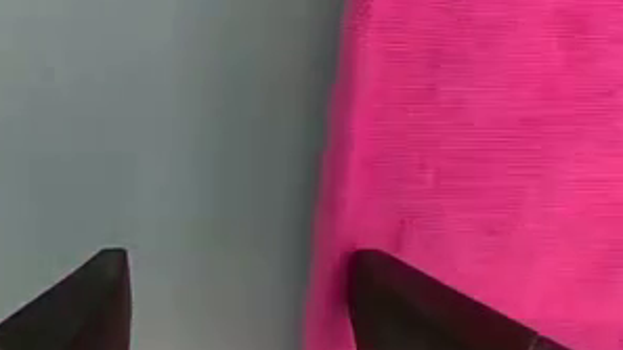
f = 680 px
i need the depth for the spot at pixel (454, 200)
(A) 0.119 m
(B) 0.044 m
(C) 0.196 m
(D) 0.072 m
A
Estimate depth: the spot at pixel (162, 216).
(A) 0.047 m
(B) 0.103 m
B
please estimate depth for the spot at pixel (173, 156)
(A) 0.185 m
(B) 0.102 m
B
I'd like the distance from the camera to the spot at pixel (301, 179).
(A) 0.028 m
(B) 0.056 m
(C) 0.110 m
C
